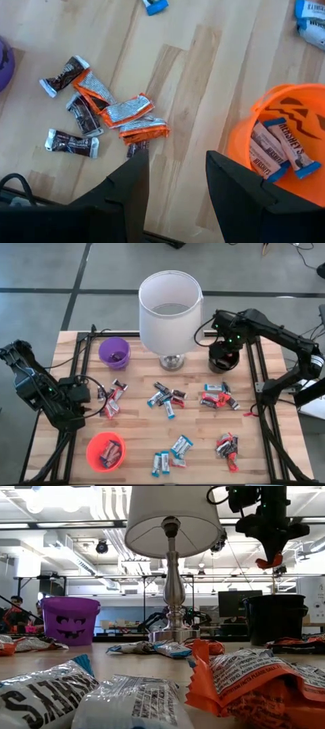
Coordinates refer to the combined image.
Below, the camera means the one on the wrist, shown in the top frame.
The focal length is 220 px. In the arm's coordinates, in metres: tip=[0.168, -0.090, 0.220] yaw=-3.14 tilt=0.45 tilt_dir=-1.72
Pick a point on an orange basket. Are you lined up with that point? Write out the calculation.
Orange basket: at (322, 112)
Spot straight below the gripper: (154, 147)
Gap right in the picture ≈ 0.206 m
Gap up in the picture ≈ 0.045 m
Picture right, in the arm's axes = (cos(yaw), sin(yaw)) = (cos(-3.14), sin(-3.14)) = (-1.000, -0.002)
Picture up, in the arm's axes = (-sin(yaw), cos(yaw)) = (0.002, -1.000)
Move = gap right × picture right + gap up × picture up = 0.206 × (-1.000, -0.002) + 0.045 × (0.002, -1.000) = (-0.206, -0.045) m
New position = tip + move = (0.168, -0.090) + (-0.206, -0.045) = (-0.038, -0.135) m
Distance to move = √((-0.206)² + (-0.045)²) = 0.211 m
Lined up (within 0.02 m)? 0.211 ≥ 0.02, so no
